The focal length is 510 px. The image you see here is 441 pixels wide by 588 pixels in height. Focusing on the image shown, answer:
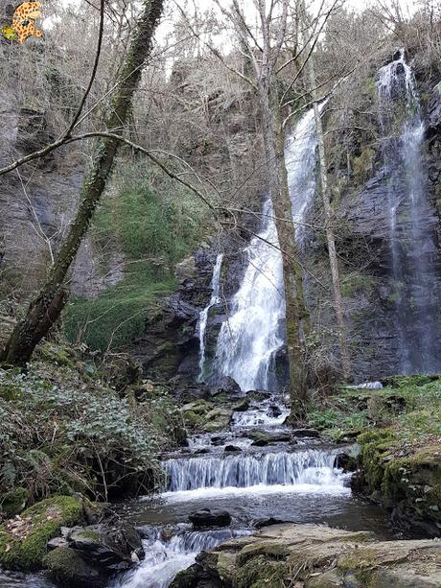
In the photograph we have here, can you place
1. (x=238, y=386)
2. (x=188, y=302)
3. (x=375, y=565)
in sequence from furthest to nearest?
(x=188, y=302), (x=238, y=386), (x=375, y=565)

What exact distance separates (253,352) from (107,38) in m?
9.75

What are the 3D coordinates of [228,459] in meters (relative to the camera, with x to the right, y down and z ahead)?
(0.11, 2.22, 6.91)

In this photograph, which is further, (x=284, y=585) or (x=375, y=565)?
(x=284, y=585)

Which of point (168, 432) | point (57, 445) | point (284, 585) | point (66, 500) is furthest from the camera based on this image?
point (168, 432)

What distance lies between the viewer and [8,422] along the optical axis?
18.6 ft

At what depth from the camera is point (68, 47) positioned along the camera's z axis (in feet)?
55.6

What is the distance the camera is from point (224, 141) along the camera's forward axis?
77.6 ft

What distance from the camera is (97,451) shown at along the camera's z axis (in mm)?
6098

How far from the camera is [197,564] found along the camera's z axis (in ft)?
12.1

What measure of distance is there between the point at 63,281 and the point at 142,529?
13.0 feet

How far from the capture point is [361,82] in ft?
62.3

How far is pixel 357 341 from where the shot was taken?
50.7ft

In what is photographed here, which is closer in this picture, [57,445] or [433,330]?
[57,445]

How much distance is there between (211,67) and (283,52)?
8373 mm

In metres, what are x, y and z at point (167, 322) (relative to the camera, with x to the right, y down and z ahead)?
(-1.82, 0.98, 17.58)

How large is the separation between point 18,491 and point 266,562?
120 inches

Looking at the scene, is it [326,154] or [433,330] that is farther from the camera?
[326,154]

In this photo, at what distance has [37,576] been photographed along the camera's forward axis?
4.14 meters

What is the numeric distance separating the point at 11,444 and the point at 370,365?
1214cm

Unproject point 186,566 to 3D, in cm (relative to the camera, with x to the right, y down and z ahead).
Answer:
(-27, 214, 405)

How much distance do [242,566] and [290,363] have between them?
22.7ft

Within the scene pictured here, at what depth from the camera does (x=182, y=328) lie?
17.6 metres
